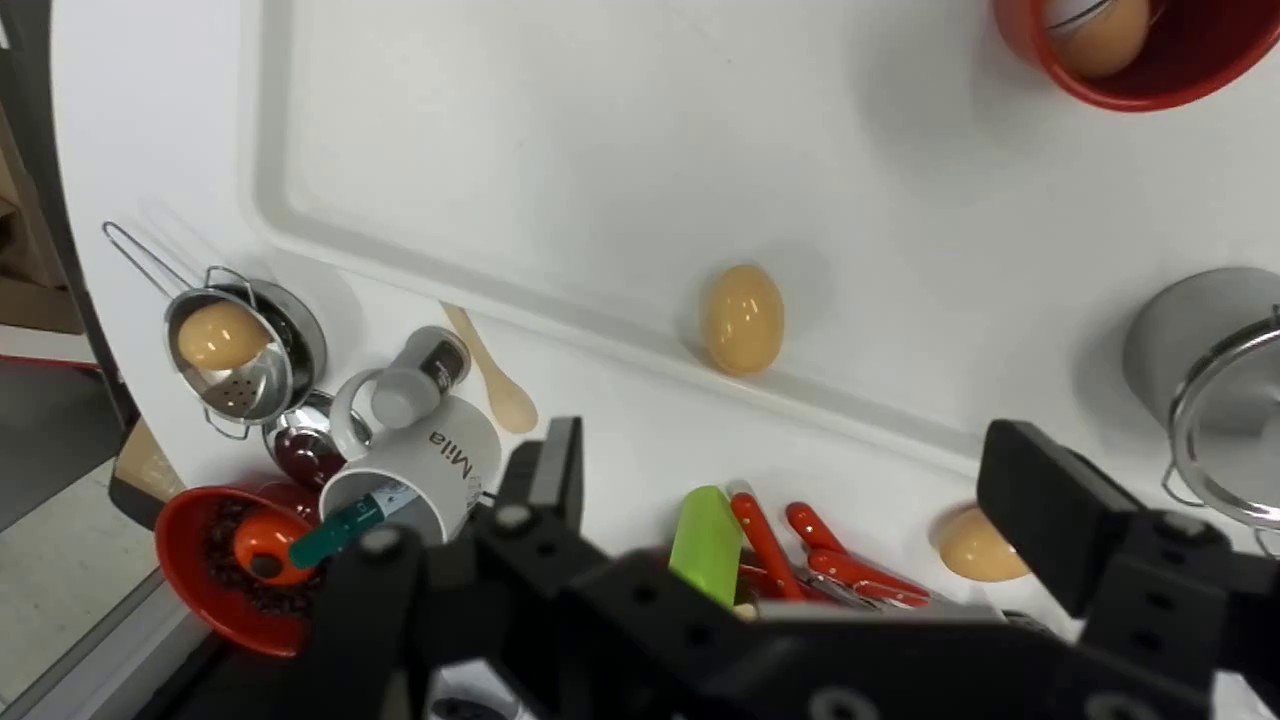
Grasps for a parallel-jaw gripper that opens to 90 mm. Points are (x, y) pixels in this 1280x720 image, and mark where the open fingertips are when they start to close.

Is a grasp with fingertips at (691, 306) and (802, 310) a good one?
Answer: Yes

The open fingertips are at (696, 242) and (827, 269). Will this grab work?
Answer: No

